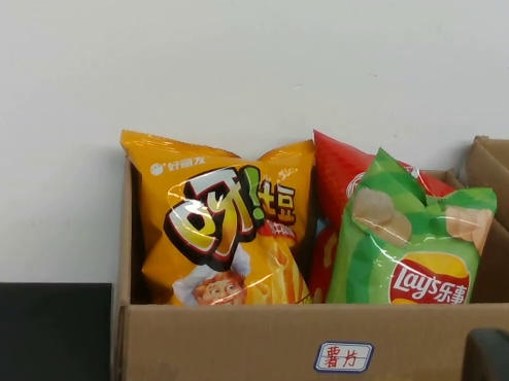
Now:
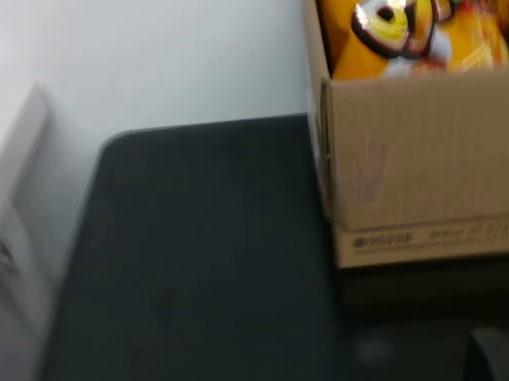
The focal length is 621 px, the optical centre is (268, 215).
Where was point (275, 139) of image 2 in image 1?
[77, 309]
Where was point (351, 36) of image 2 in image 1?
[163, 235]
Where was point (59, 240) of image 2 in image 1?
out of view
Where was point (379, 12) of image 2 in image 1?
[190, 219]
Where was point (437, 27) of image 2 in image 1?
[239, 242]
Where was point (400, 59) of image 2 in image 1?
[205, 267]
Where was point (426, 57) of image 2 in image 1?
[227, 268]
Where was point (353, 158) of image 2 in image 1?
[144, 376]
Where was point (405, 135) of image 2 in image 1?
[195, 359]
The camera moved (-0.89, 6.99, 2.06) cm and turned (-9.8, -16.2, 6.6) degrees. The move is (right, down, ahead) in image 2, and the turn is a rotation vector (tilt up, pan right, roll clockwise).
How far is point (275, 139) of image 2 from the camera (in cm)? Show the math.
In image 1: (77, 309)
Lens distortion: small
With the camera's turn undone = (77, 309) rotated by (9.8, 16.2, -6.6) degrees = (265, 210)
Parallax in y = 210 - 139 = 71 px
Pixels from centre = 210 - 215 = -5 px
Depth = (focal length * move down - pixels from centre * move ahead) / parallax = (621 * 6.99 - (-5) * 2.06) / 71 = (4340.79 - (-10.3)) / 71 = 4351.09 / 71 = 61.3 cm
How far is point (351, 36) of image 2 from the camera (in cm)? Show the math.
In image 1: (163, 235)
Lens distortion: small
With the camera's turn undone = (163, 235) rotated by (9.8, 16.2, -6.6) degrees = (337, 130)
Parallax in y = 130 - 36 = 94 px
Pixels from centre = 130 - 215 = -85 px
Depth = (focal length * move down - pixels from centre * move ahead) / parallax = (621 * 6.99 - (-85) * 2.06) / 94 = (4340.79 - (-175.1)) / 94 = 4515.89 / 94 = 48.0 cm
